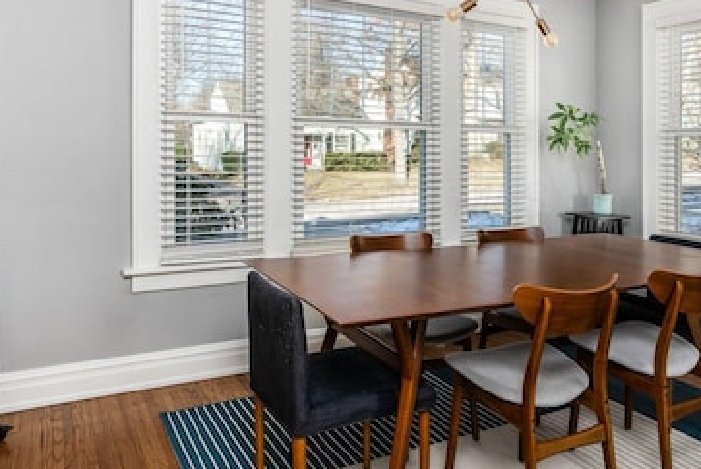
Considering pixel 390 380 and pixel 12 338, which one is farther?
pixel 12 338

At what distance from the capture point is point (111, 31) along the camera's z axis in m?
3.28

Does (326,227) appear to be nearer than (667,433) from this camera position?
No

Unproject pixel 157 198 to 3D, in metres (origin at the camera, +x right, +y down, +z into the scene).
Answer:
(-0.98, -0.19, 3.44)

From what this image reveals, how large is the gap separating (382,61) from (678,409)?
8.66ft

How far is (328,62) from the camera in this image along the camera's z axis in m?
3.80

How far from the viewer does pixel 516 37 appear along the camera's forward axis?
14.2 ft

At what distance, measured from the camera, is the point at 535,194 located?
14.7 feet

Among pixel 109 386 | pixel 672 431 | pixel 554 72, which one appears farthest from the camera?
pixel 554 72

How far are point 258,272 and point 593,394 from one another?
1.28 m

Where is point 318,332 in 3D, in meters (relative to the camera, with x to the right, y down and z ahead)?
(-0.18, 0.58, 3.92)

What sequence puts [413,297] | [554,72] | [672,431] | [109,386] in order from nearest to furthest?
[413,297] < [672,431] < [109,386] < [554,72]

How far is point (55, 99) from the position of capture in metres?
3.21

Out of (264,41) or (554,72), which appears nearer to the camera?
(264,41)

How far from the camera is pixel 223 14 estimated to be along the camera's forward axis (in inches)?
139

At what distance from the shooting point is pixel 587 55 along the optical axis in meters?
4.62

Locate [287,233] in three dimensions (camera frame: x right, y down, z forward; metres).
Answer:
(-0.35, -0.01, 3.77)

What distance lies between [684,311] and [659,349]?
0.16 meters

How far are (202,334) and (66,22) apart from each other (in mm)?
1727

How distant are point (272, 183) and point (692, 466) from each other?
2.51 m

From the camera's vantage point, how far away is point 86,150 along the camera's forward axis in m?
3.29

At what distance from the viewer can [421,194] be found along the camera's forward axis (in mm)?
4179

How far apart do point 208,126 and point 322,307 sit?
1967 mm
